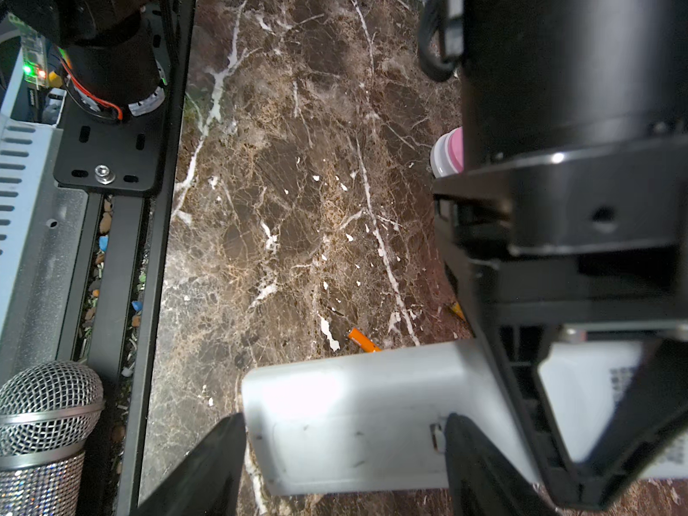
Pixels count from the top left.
(1) Which is nearer to us in this shot, the remote control at (x=357, y=415) or the orange battery at (x=363, y=340)?
Solution: The remote control.
(2) I want to know how far the orange battery at (x=363, y=340) is from the remote control at (x=357, y=415).
Solution: About 0.164 m.
(3) The spot at pixel (x=45, y=99) or the spot at pixel (x=0, y=491): which one is nearer the camera?
Solution: The spot at pixel (x=0, y=491).
(4) Is the spot at pixel (x=471, y=265) less than 0.1 m from the camera?
Solution: Yes.
(5) the spot at pixel (x=350, y=386) further than 0.072 m from cam
Solution: Yes.
(6) Please report how much more distance separates the camera from the spot at pixel (x=221, y=298) than from the spot at pixel (x=492, y=320).
Solution: About 0.179 m.
(7) Are the camera and the spot at pixel (x=423, y=349) separated by more than 0.2 m?
Solution: No.
